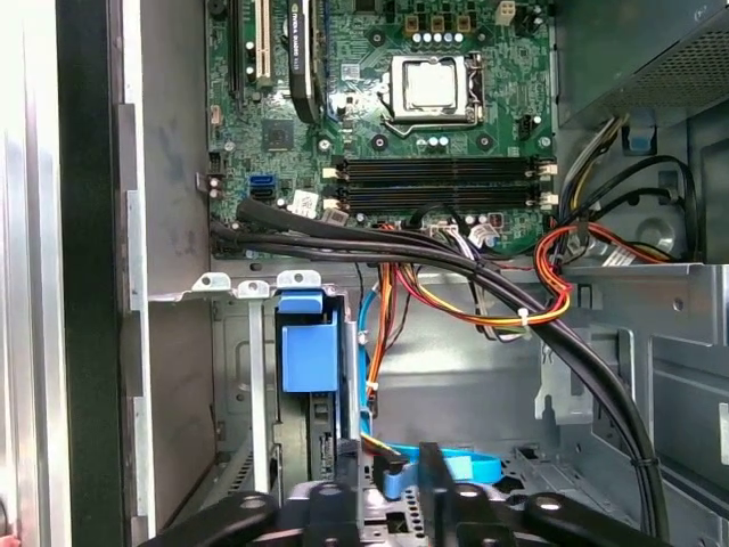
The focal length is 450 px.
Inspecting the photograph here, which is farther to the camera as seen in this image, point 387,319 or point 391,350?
point 391,350

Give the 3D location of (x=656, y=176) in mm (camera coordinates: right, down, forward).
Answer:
(217, -77, 332)

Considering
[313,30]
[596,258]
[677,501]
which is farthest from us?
[596,258]

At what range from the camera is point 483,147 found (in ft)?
1.04

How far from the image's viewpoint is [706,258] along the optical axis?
31.6cm

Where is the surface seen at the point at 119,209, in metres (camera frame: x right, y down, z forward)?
(-0.089, -0.025, 0.161)

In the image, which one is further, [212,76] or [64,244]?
[212,76]

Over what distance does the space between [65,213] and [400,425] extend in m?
0.26

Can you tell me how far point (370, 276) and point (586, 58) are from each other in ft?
0.66

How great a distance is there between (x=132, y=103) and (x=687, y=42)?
0.804 feet

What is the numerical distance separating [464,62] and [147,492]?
0.31m

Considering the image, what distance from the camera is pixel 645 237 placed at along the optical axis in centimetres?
33.1

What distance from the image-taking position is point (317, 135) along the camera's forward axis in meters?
0.31

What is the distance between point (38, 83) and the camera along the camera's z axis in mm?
326

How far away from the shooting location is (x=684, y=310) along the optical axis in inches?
7.83

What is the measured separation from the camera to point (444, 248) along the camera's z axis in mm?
261

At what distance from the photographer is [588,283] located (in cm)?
28.0

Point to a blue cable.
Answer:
[455, 466]
